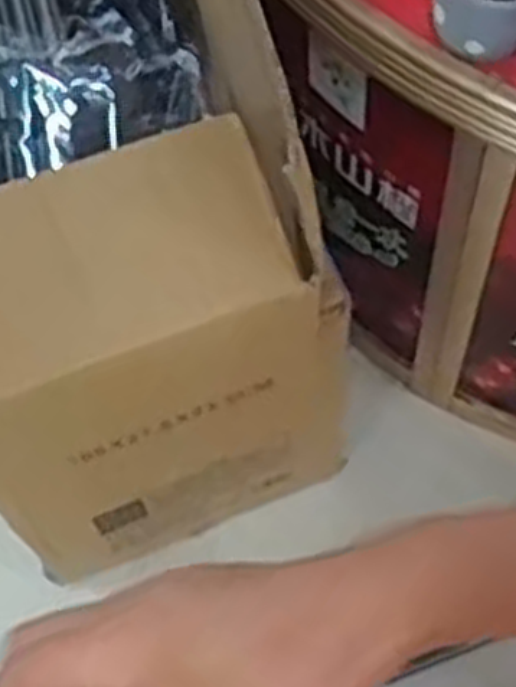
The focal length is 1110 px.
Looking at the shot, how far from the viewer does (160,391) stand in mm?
878

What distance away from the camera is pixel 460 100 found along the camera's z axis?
0.95 meters

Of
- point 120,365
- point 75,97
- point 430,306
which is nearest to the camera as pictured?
point 120,365

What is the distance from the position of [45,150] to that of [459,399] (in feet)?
2.52

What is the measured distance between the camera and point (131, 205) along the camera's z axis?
2.772ft

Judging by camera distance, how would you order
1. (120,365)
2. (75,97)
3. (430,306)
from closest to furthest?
1. (120,365)
2. (75,97)
3. (430,306)

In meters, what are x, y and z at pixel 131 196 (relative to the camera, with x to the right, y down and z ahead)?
(-0.093, -0.111, 0.845)

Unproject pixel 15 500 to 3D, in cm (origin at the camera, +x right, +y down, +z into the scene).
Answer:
(-19.4, 12.6, 94.7)

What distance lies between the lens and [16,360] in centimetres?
81.3

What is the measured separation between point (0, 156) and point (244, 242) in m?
0.24

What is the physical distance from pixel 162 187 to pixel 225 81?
256mm

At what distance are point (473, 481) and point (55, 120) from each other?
871 mm

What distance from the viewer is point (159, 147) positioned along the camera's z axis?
84.5 cm

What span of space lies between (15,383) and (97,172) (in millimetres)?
166

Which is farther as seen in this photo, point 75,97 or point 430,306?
point 430,306

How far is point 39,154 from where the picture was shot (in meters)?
0.93

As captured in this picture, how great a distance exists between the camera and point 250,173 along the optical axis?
33.34 inches

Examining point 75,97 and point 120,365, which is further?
point 75,97

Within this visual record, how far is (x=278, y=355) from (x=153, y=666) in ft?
1.81

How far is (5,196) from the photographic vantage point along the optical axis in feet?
2.73

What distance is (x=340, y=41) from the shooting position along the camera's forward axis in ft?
3.30

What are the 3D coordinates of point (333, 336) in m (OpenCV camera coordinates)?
(0.074, -0.008, 1.077)
